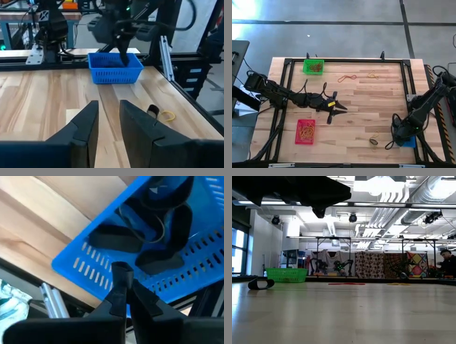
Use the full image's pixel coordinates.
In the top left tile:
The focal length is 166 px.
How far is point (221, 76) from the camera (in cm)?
220.6
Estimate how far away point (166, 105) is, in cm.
41.3
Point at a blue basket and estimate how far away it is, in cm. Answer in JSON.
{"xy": [115, 68], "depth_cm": 45.1}
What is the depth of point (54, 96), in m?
0.430
